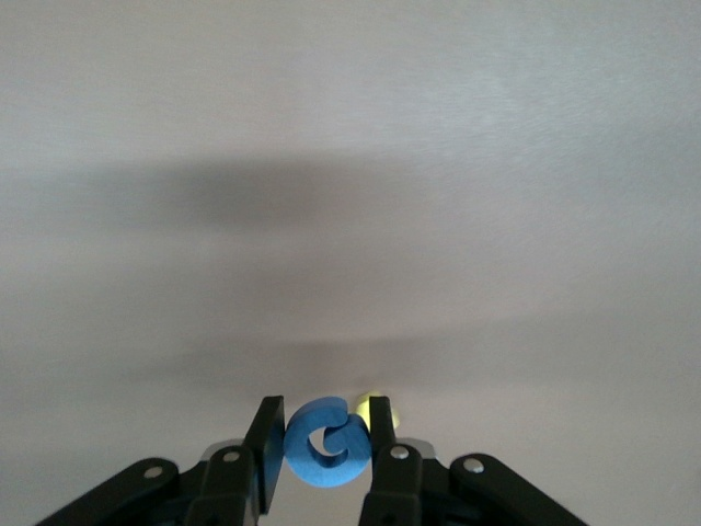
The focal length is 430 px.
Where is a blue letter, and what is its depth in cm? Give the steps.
Pixel: (325, 442)
Edges: (296, 412), (357, 474)
Span in pixels = sqrt((357 - 296)^2 + (474 - 412)^2) = 87 px
Physical span: about 3.2 cm
Depth = focal length * physical span / span in pixels = 430 * 3.2 / 87 = 15.8 cm
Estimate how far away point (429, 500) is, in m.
0.104
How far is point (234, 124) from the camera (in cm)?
18.8
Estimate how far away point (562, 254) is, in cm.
19.9
